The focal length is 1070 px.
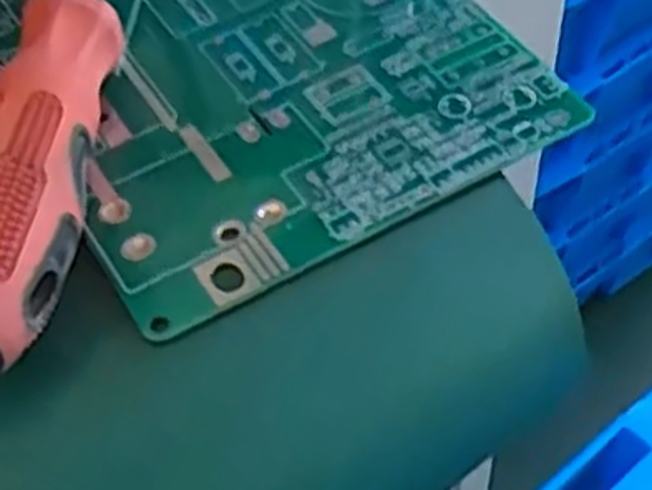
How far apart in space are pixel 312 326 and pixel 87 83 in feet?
0.27

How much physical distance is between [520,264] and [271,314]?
0.209 feet

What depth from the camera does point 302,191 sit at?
0.25 meters

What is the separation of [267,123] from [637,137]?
87.1 cm

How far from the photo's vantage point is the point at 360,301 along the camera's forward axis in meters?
0.24

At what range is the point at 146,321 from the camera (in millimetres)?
235

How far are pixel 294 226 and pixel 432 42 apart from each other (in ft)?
0.23

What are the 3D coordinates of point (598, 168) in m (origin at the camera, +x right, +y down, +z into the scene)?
(0.267, -0.074, 1.055)

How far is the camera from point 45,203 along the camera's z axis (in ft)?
0.73

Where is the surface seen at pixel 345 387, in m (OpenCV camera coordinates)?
(0.004, 0.032, 0.238)

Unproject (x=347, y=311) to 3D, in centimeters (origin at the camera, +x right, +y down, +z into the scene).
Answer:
(0.5, 1.5, 24.0)

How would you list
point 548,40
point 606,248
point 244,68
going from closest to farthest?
1. point 244,68
2. point 548,40
3. point 606,248

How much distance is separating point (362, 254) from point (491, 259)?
3.2 centimetres

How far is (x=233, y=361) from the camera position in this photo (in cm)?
23.1

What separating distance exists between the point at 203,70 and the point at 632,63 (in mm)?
763

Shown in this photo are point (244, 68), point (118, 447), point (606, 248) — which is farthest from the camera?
point (606, 248)

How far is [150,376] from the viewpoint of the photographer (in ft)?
0.75

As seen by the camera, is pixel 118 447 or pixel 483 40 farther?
pixel 483 40

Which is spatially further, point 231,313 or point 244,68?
point 244,68

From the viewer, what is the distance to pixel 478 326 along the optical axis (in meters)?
0.25

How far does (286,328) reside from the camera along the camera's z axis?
0.770 feet

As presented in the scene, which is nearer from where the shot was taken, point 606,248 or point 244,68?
point 244,68

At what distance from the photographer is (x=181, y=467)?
225 millimetres
